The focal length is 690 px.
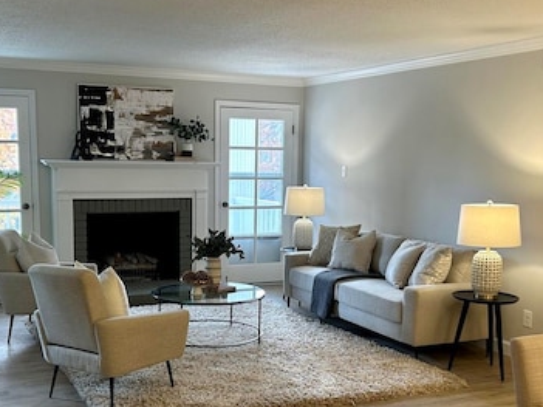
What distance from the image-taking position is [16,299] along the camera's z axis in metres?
5.15

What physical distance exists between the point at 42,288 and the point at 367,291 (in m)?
2.55

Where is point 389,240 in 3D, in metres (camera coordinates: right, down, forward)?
(1.03, 0.33, 6.02)

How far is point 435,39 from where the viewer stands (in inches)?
200

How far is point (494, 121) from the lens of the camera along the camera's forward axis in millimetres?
5360

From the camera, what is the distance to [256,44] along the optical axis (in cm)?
541

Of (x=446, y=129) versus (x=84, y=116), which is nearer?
(x=446, y=129)

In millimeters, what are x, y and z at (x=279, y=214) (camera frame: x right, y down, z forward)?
(90, 132, 8052)

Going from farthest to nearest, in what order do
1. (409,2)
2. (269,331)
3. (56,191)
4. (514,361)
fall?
1. (56,191)
2. (269,331)
3. (409,2)
4. (514,361)

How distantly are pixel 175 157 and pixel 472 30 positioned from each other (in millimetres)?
3647

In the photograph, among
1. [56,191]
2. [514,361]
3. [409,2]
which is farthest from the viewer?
[56,191]

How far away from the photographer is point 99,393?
13.4 feet

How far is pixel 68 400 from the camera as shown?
4076 mm

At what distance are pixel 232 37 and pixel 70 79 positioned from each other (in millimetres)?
2445

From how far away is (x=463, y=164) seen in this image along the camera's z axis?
18.6 feet

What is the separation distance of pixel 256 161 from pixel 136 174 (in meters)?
1.43

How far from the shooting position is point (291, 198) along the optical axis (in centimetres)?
696

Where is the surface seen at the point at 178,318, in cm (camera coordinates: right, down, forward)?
(-56, 69, 409)

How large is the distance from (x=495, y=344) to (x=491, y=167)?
1.38 meters

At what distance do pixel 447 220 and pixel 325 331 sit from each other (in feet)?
4.60

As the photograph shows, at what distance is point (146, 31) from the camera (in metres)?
4.92

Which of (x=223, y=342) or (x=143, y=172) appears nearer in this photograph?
(x=223, y=342)

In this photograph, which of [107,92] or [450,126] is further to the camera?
[107,92]
